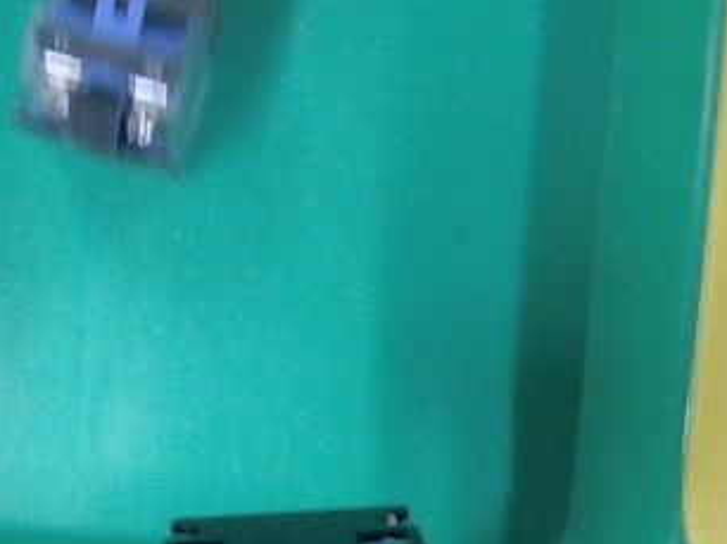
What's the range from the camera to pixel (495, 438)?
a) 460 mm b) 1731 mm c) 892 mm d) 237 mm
d
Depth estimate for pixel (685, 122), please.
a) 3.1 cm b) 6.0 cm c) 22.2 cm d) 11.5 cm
c
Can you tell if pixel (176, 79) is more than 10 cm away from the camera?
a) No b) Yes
b
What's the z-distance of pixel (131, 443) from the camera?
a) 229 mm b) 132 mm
a
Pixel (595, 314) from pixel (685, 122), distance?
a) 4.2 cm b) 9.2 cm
a
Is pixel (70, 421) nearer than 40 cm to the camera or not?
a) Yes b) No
a
